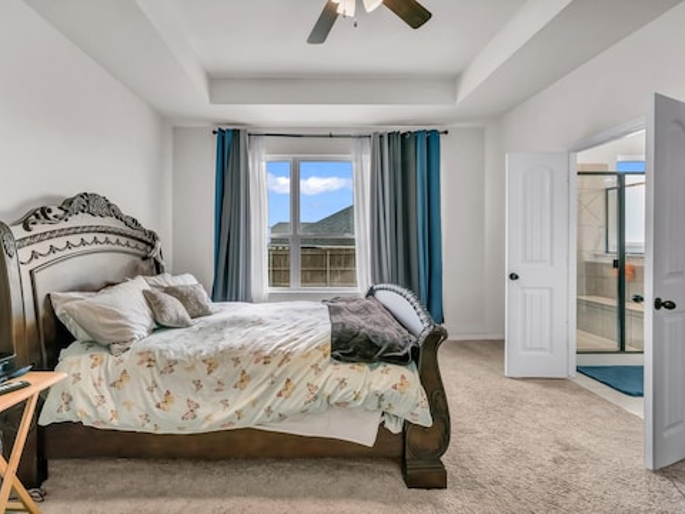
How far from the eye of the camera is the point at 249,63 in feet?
11.2

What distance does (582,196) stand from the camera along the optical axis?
4483 mm

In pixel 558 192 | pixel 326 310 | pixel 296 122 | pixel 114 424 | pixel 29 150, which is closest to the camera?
pixel 114 424

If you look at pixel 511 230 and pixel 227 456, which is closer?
pixel 227 456

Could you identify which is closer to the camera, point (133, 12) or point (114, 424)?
point (114, 424)

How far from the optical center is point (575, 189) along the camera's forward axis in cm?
357

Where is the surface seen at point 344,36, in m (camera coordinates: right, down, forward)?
(0.00, -1.78, 3.05)

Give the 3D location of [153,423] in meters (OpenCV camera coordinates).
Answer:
(-0.95, 0.83, 1.80)

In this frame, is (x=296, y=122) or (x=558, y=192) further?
(x=296, y=122)

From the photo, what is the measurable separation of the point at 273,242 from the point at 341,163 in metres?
1.26

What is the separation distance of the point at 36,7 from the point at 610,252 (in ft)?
17.9

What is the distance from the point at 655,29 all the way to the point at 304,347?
9.79 feet

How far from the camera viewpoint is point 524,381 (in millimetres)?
3439

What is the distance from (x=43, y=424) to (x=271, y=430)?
1138 millimetres

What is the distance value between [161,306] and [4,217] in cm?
99

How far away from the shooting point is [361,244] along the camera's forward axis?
446 centimetres

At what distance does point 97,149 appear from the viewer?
111 inches

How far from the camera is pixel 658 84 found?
2.62 metres

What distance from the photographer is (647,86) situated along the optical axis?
107 inches

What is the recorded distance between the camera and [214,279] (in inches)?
164

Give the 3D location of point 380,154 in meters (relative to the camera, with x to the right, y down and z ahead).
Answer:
(0.41, -1.18, 4.44)

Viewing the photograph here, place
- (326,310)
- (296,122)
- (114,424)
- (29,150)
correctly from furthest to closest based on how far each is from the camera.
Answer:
(296,122), (326,310), (29,150), (114,424)

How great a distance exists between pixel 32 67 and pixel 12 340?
5.42ft
